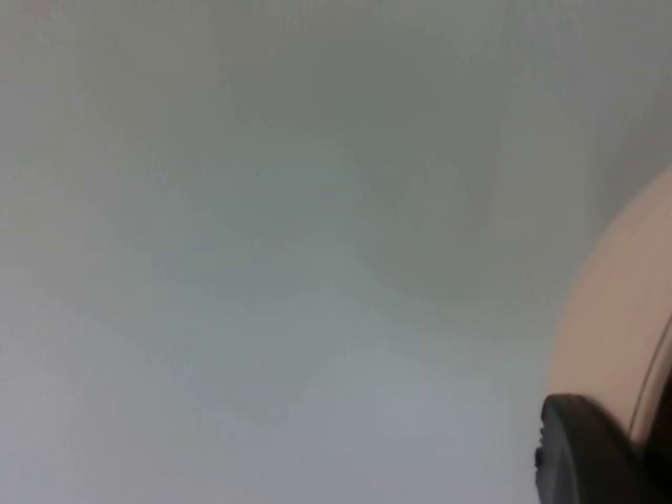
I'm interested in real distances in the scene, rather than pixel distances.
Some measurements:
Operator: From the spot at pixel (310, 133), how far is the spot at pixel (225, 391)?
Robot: 10.1 centimetres
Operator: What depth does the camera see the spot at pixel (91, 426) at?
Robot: 24.1 centimetres
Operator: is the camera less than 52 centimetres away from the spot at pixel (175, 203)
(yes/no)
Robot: yes
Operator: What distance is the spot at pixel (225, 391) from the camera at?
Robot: 24.4 centimetres
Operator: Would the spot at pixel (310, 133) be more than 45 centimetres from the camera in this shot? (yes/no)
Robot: no
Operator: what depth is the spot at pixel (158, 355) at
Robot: 23.9 centimetres
